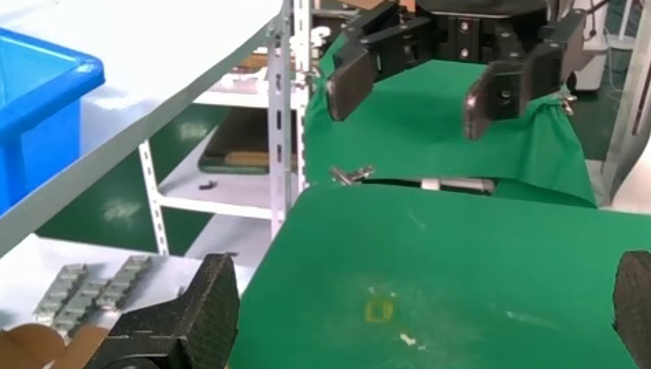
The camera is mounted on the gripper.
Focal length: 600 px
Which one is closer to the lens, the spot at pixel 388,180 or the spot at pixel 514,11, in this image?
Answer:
spot at pixel 514,11
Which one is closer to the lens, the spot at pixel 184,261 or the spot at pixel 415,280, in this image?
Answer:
spot at pixel 415,280
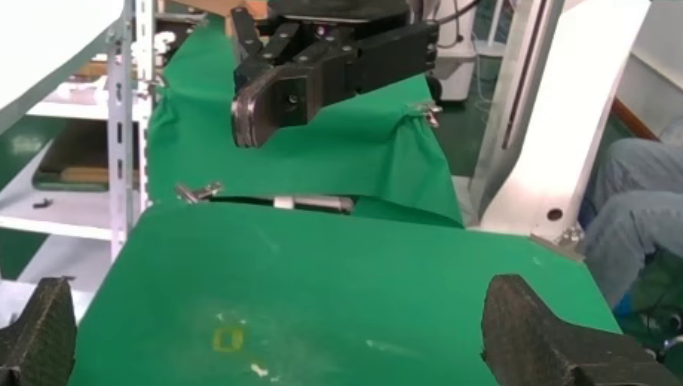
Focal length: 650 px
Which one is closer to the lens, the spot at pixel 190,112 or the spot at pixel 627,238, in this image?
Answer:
spot at pixel 190,112
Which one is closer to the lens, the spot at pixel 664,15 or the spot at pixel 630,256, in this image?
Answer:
spot at pixel 630,256
